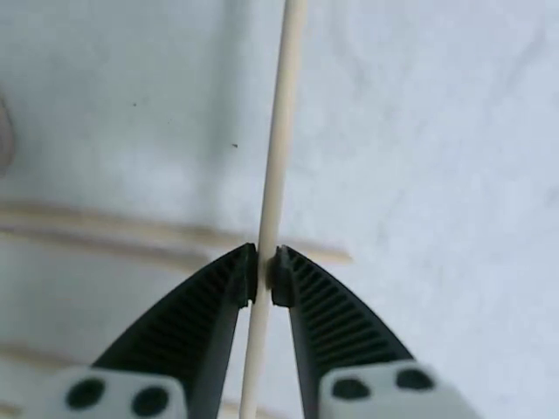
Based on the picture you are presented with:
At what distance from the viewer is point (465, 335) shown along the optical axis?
0.184 m

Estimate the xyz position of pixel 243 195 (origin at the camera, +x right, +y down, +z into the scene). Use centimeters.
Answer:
(-1.7, -0.5, 15.2)

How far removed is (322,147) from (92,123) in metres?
0.082

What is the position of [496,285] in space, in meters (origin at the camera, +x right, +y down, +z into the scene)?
(0.089, 0.032, 0.169)

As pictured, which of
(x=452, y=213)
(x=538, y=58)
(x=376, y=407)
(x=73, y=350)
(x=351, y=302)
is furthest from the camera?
(x=73, y=350)

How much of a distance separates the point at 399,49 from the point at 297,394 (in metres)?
0.171

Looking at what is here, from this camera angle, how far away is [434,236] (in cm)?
15.9

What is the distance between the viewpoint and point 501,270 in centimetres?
16.6

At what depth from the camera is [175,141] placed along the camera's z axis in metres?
0.142

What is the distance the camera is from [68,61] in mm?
130

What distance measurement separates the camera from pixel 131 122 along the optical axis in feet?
0.457

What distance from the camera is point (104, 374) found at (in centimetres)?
7.6

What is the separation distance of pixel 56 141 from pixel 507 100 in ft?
0.519

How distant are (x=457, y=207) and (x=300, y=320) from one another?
0.281ft

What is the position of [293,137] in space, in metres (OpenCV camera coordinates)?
(0.002, -0.026, 0.140)

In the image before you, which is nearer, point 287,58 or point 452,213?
point 287,58

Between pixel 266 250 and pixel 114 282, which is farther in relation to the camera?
pixel 114 282

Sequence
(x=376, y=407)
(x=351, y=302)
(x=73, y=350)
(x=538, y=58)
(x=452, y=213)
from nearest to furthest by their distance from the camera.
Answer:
1. (x=376, y=407)
2. (x=351, y=302)
3. (x=538, y=58)
4. (x=452, y=213)
5. (x=73, y=350)

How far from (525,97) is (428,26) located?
0.137ft

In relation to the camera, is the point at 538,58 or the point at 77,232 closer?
the point at 538,58

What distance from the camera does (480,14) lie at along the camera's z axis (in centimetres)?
12.0

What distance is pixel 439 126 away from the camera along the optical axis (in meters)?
0.137

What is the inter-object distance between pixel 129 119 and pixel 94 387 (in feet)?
0.308
